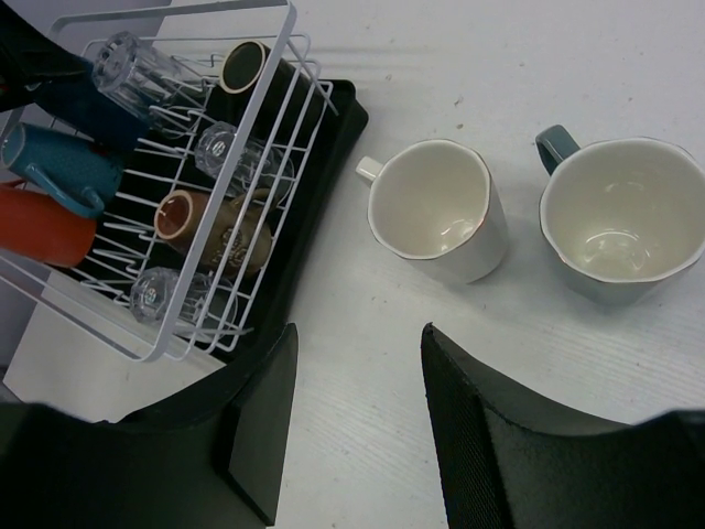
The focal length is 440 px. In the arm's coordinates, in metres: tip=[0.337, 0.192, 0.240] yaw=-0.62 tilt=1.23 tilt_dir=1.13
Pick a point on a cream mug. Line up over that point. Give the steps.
Cream mug: at (434, 212)
Spot straight below the gripper: (489, 372)
Offset right in the picture ≈ -0.024 m
Offset up in the picture ≈ 0.125 m
Picture right, in the arm's axes = (cos(yaw), sin(yaw)) = (cos(-0.62), sin(-0.62)) = (0.814, -0.581)
Picture up, in the arm's axes = (-sin(yaw), cos(yaw)) = (0.581, 0.814)
Move = offset right · picture right + offset up · picture up = -0.024 · (0.814, -0.581) + 0.125 · (0.581, 0.814) = (0.053, 0.116) m
Target = tip + move = (0.337, 0.192) + (0.053, 0.116) = (0.390, 0.308) m
Length of the move = √(0.053² + 0.116²) = 0.128 m
Lined up already (within 0.02 m)? 0.128 ≥ 0.02, so no
